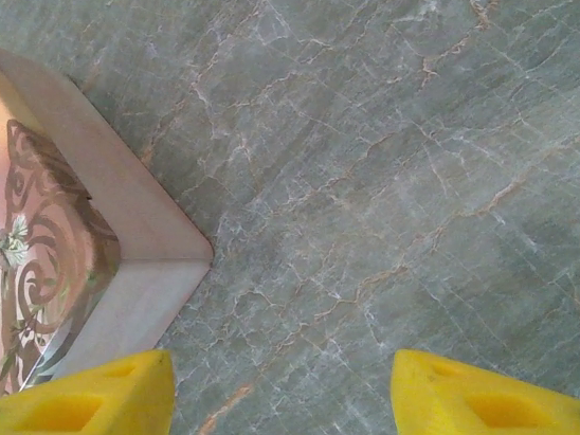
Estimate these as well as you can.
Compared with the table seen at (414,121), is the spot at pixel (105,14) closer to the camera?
no
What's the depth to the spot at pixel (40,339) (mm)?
~191 mm
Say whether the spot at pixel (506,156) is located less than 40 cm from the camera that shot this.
yes
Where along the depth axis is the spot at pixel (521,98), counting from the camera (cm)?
~17.6 cm
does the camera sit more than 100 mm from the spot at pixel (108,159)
yes
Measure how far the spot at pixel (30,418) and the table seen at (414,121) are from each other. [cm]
~18.4 cm
